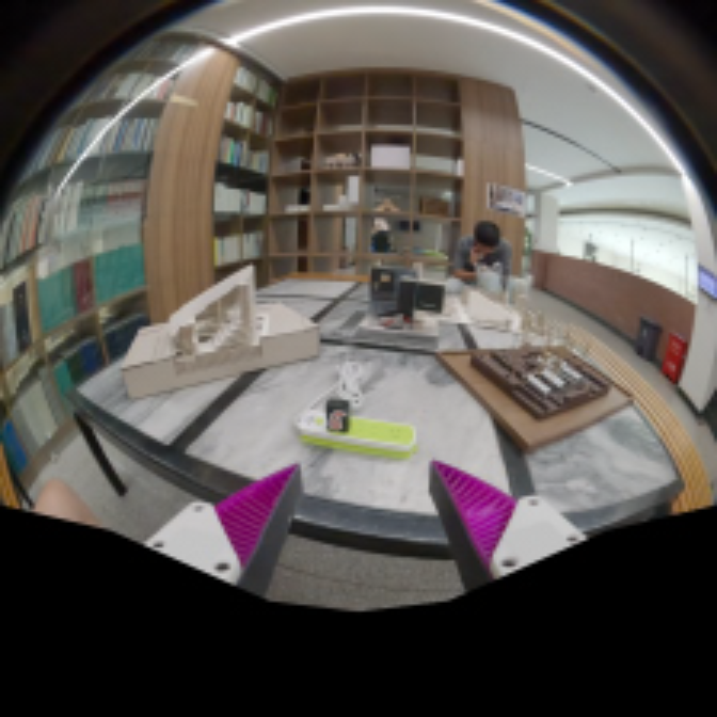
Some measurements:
Input: Please compute the straight-line distance between the point at x=334, y=443 and the point at x=219, y=344. Answer in centimetres. Format: JSON
Output: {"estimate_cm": 38.4}
Input: Estimate the distance from the camera to the yellow-green strip. Answer in centimetres. Format: JSON
Output: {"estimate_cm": 44.2}
Input: If you stretched a string from the point at x=459, y=436 straight to the point at x=337, y=225, how long would it be, in centimetres? Format: JSON
Output: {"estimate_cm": 342.8}
